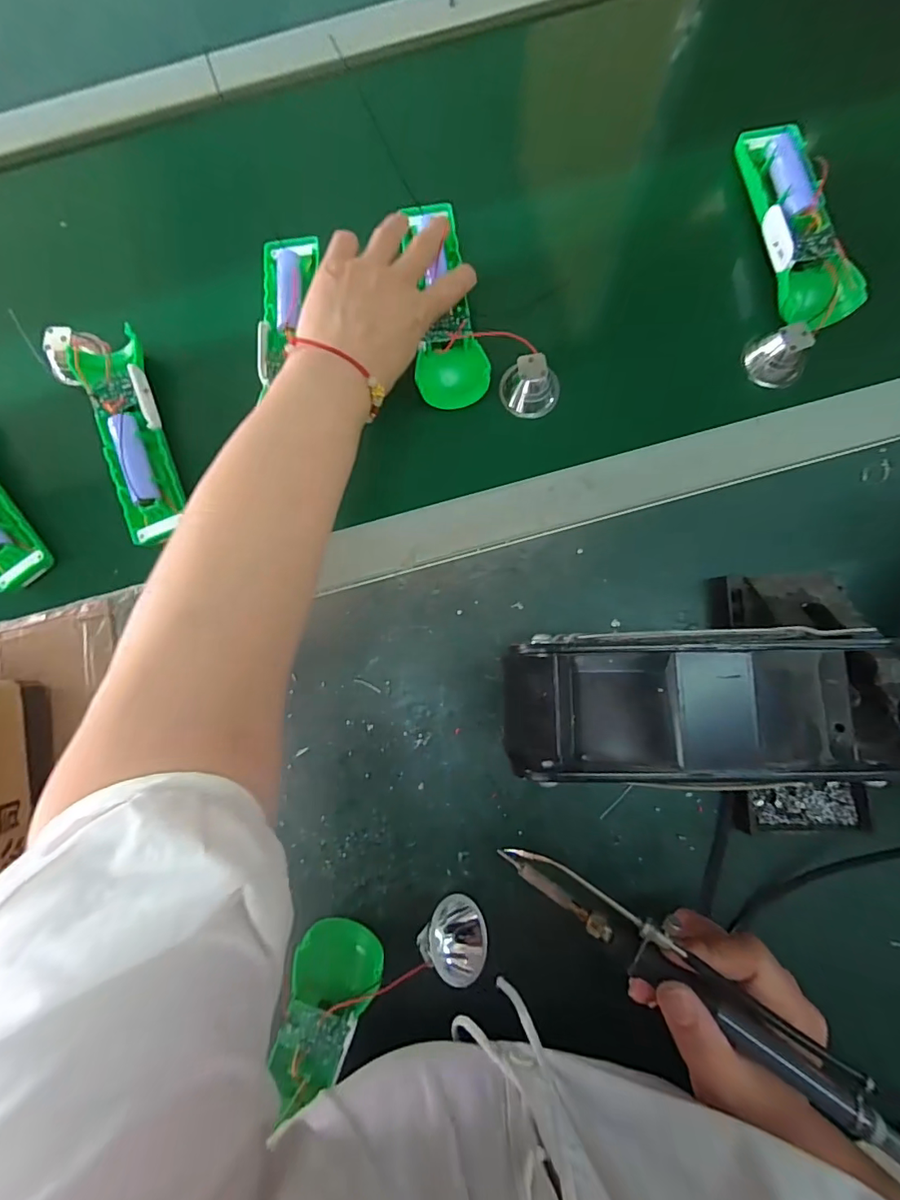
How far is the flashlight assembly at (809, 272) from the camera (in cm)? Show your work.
Edge pixels: (778, 125), (788, 386)
True size: about 18.9 cm
Size in the image = sqrt((788 - 778)^2 + (386 - 125)^2) = 261 px
Focal length: about 490 px
Depth = focal length * true size / size in the image = 490 * 18.9 / 261 = 35.5 cm
